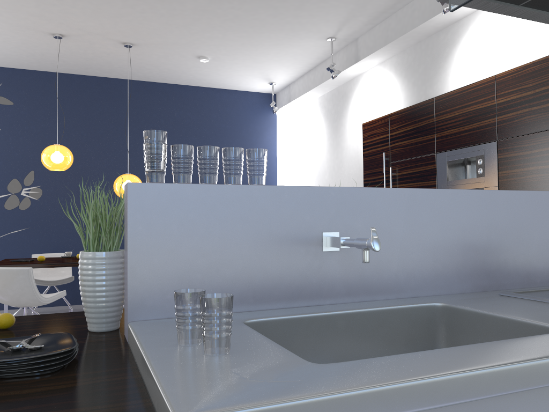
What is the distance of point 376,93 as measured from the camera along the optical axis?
20.1ft

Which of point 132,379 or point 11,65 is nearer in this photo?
point 132,379

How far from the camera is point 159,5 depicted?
5016 mm

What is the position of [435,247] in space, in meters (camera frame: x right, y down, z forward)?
(0.59, 0.15, 1.74)

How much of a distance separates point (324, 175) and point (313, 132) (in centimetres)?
83

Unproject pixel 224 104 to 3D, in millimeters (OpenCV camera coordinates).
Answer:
(-848, -1729, 8134)

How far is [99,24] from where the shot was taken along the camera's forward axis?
18.0 ft

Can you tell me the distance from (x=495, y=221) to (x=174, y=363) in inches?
56.5

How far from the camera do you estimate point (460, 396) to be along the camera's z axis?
844 millimetres

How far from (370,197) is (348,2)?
13.1 ft

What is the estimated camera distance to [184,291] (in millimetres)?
1109

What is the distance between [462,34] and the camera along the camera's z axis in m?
4.74

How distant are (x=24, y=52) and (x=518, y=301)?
6712 millimetres

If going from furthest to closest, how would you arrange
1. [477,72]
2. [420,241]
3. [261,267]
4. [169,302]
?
[477,72] > [420,241] > [261,267] > [169,302]

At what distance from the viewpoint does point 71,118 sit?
7.21 metres

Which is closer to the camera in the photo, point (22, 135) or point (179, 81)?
point (22, 135)

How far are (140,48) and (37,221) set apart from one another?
9.76 ft

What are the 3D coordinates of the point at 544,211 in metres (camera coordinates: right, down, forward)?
(1.12, 0.02, 1.96)

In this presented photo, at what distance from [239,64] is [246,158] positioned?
5702 millimetres

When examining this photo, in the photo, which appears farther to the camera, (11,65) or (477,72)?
(11,65)

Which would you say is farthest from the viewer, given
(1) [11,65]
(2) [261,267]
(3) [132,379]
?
(1) [11,65]

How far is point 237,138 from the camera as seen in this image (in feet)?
26.9

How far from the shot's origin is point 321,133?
7.54 metres
